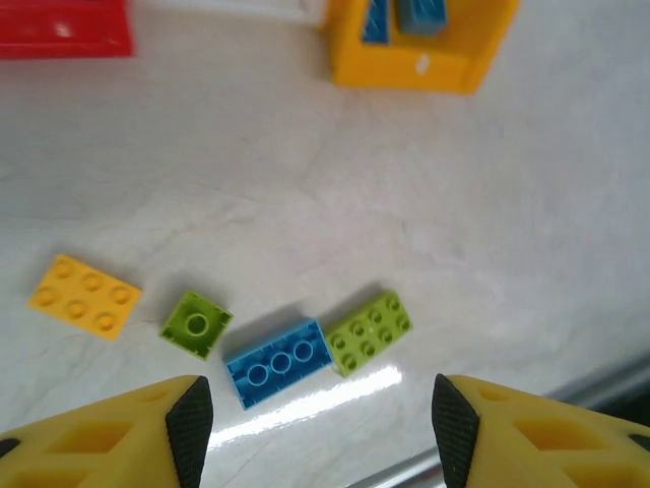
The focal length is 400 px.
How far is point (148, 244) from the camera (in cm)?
24.8
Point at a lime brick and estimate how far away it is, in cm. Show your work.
Location: (369, 331)
Edges: (333, 355), (401, 304)
Size in pixels = sqrt((401 - 333)**2 + (355 - 304)**2) = 85 px
Real size ~ 6.0 cm
Distance = focal length * real size / size in pixels = 400 * 6.0 / 85 = 28.2 cm
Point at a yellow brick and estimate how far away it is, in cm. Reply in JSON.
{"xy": [84, 295], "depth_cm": 21.7}
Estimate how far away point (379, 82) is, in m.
0.277
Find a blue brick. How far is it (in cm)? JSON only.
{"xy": [278, 362], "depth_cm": 25.5}
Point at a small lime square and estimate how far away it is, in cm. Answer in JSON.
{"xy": [196, 324], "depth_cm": 23.8}
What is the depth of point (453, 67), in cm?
28.8
